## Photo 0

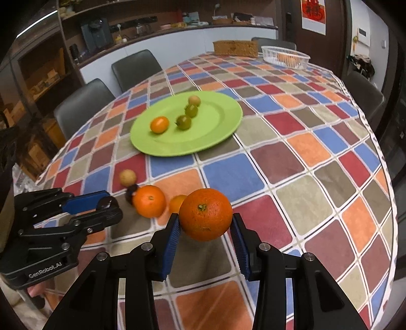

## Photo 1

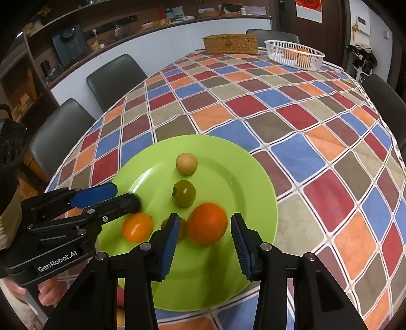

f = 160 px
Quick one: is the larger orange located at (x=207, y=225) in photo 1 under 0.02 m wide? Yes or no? No.
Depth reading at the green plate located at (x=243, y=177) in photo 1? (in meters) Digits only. 0.175
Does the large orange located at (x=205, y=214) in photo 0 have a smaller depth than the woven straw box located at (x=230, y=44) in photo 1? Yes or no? Yes.
